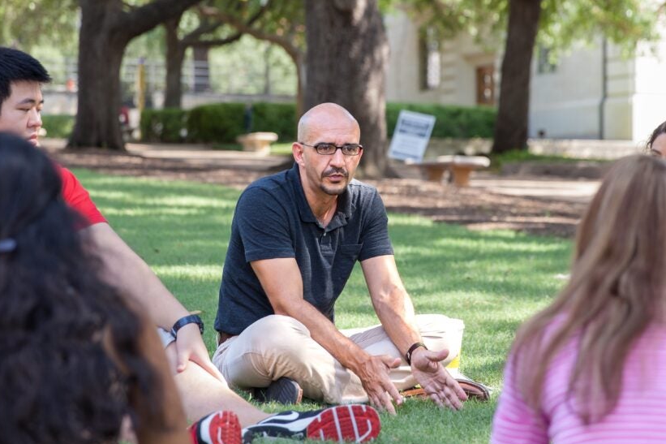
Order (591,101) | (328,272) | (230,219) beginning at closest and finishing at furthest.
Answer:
(328,272) → (230,219) → (591,101)

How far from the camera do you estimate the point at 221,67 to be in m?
57.7

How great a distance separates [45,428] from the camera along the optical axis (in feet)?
6.85

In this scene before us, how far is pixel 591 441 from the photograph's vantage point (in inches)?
89.3

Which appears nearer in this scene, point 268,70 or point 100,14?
point 100,14

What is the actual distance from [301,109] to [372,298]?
69.1ft

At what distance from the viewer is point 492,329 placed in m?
6.96

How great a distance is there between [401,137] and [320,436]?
15.8 meters

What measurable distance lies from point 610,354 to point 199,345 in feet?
6.84

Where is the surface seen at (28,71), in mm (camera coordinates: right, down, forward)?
(-1174, -582, 4333)

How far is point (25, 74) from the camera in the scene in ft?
14.2

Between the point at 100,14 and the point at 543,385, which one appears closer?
the point at 543,385

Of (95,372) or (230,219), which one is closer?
(95,372)

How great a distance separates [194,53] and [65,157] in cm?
3278

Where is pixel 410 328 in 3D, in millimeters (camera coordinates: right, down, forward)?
(344, 474, 5003)

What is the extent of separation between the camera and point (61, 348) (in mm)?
2081

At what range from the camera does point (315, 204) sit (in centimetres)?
508

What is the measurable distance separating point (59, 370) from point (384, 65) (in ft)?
48.4

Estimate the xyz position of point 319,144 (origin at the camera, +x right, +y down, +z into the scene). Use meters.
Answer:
(-0.06, -0.35, 5.10)

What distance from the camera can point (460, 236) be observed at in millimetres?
12019

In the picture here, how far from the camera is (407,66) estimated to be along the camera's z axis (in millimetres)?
46102

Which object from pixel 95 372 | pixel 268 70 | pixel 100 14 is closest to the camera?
pixel 95 372

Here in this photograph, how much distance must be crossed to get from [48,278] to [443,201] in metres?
13.5
